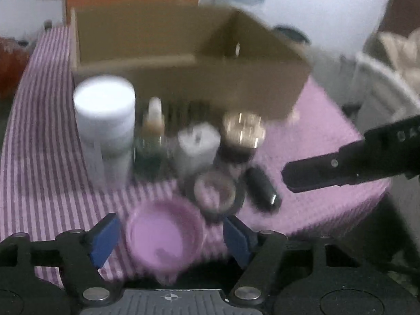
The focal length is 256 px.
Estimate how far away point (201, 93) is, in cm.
27.1
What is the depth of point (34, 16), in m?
1.101
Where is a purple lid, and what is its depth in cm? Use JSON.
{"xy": [165, 242], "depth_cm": 23.2}
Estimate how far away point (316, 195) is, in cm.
29.3
